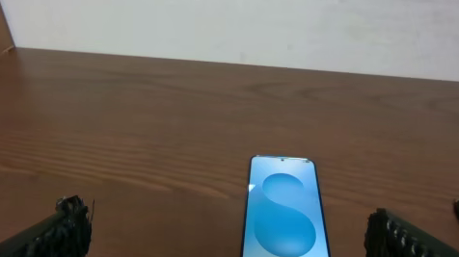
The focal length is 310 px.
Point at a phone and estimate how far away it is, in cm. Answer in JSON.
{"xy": [284, 248], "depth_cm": 26.9}
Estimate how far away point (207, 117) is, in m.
0.459
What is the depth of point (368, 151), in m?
0.398
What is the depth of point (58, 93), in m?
0.507
